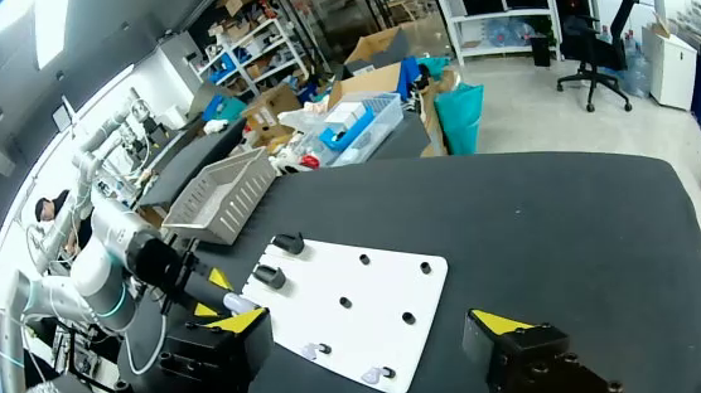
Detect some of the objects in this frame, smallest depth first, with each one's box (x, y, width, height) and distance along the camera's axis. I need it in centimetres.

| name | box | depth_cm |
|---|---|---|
| gray plastic basket | [163, 147, 113, 97] | 68.2 |
| clear plastic bin | [332, 92, 71, 74] | 71.3 |
| cardboard box | [329, 63, 72, 45] | 92.4 |
| cardboard box | [344, 26, 66, 51] | 119.2 |
| teal bag | [435, 83, 49, 72] | 121.4 |
| white metal shelf | [461, 45, 95, 12] | 231.0 |
| cardboard box | [242, 83, 59, 59] | 259.1 |

